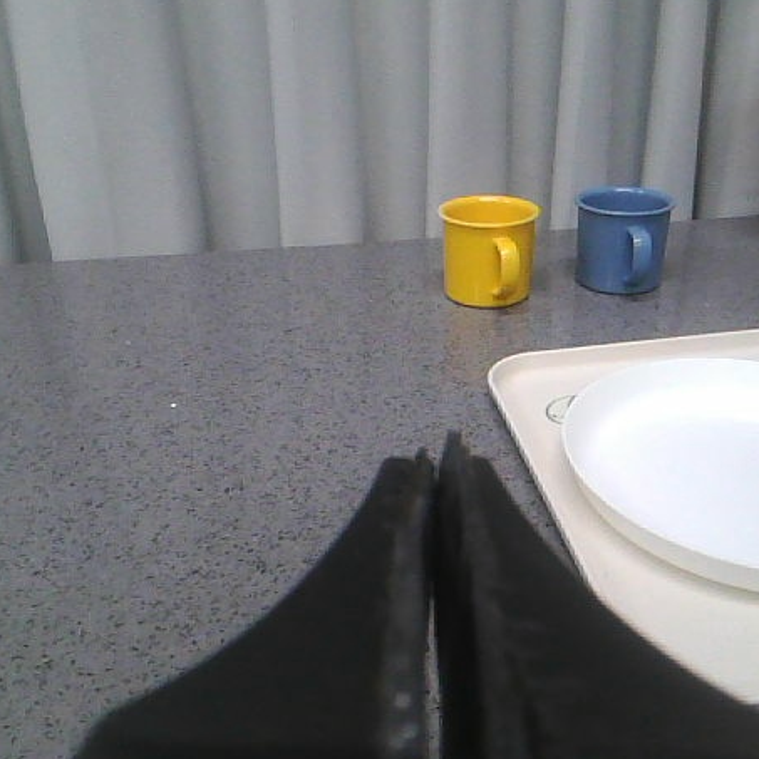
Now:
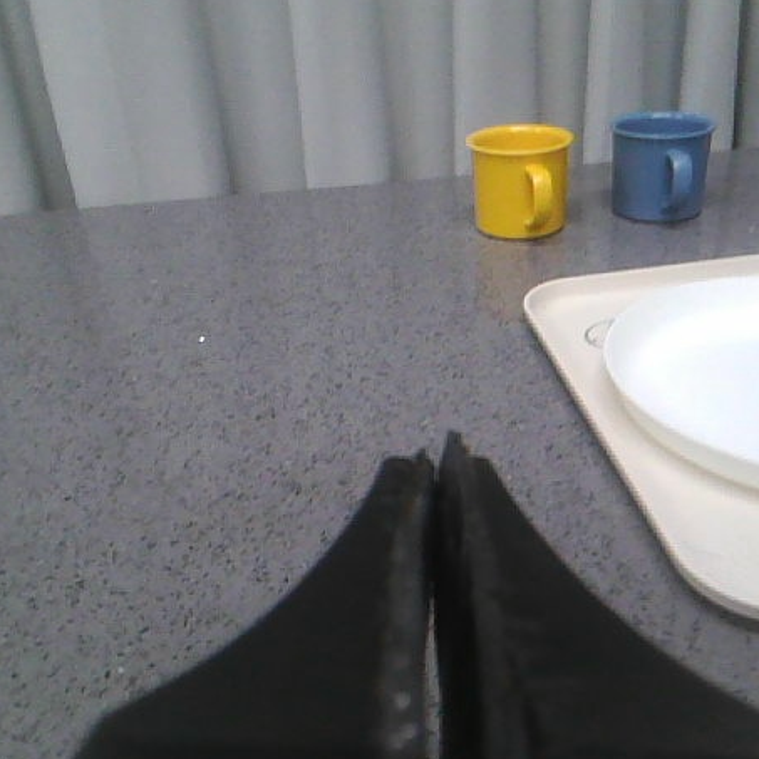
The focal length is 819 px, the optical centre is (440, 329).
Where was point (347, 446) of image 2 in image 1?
[313, 523]
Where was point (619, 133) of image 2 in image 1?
[583, 207]
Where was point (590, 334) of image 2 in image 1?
[551, 410]
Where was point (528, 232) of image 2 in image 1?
[495, 301]
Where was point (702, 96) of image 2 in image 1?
[664, 170]
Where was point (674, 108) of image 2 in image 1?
[637, 181]
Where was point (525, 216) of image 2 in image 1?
[492, 286]
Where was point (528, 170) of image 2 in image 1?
[496, 242]
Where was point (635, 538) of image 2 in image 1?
hidden
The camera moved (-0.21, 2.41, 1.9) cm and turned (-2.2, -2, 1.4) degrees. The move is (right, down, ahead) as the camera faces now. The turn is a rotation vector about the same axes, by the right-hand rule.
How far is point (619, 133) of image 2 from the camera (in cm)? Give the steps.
Match in image 1: (583, 207)
Lens distortion: small
With the camera's turn undone = (583, 207) rotated by (2.2, 2, -1.4) degrees = (610, 170)
Disparity in y = 170 - 133 = 37 px
Pixels from centre = 170 - 329 = -159 px
Depth = (focal length · move down - pixels from centre · move ahead) / disparity = (819 · 2.41 - (-159) · 1.9) / 37 = (1973.79 - (-302.1)) / 37 = 2275.89 / 37 = 61.5 cm
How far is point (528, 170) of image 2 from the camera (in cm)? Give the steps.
Match in image 1: (496, 242)
Lens distortion: small
With the camera's turn undone = (496, 242) rotated by (2.2, 2, -1.4) degrees = (523, 208)
Disparity in y = 208 - 170 = 38 px
Pixels from centre = 208 - 329 = -121 px
Depth = (focal length · move down - pixels from centre · move ahead) / disparity = (819 · 2.41 - (-121) · 1.9) / 38 = (1973.79 - (-229.9)) / 38 = 2203.69 / 38 = 58.0 cm
